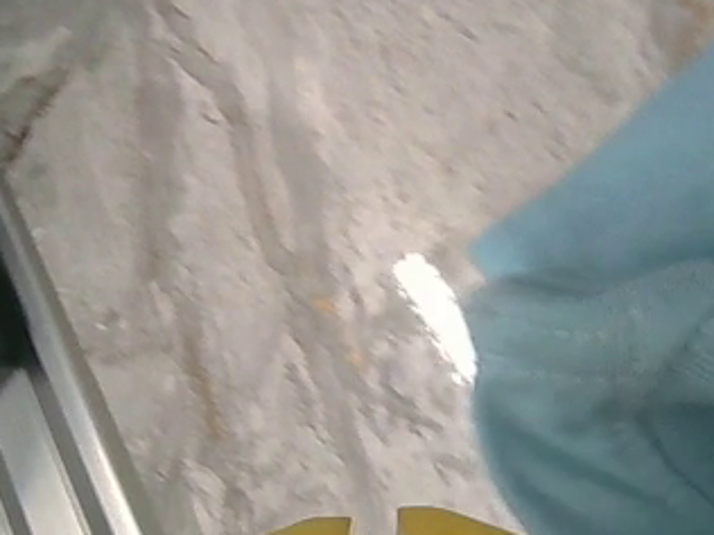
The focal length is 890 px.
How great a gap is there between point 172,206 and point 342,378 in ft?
0.227

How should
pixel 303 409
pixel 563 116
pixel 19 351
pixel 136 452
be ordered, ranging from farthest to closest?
pixel 19 351 → pixel 136 452 → pixel 303 409 → pixel 563 116

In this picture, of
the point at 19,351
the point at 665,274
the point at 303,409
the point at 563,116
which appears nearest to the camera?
the point at 665,274

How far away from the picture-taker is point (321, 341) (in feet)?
0.673

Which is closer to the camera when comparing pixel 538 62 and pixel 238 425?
pixel 538 62

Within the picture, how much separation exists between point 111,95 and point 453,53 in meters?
0.108

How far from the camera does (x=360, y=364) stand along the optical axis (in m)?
0.199

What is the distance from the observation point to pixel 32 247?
0.264m

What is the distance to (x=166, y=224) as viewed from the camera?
9.21 inches

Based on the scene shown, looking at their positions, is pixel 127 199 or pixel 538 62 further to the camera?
pixel 127 199

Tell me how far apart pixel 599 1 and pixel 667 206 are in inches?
1.75

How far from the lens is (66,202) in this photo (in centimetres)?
25.6

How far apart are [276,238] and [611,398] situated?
3.67 inches

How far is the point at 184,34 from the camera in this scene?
23.5 centimetres

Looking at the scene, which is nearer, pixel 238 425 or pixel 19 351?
pixel 238 425

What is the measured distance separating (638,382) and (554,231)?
0.039 meters

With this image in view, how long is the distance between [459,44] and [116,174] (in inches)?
4.24

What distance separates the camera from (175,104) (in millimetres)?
235

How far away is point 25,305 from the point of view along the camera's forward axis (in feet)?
0.864

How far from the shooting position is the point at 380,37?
20.1cm

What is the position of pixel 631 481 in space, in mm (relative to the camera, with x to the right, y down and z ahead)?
(48, 37, 155)

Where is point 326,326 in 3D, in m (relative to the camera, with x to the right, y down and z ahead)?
(-0.007, 0.013, 0.205)

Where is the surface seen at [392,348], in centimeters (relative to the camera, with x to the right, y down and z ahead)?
(0.8, 1.8, 19.5)
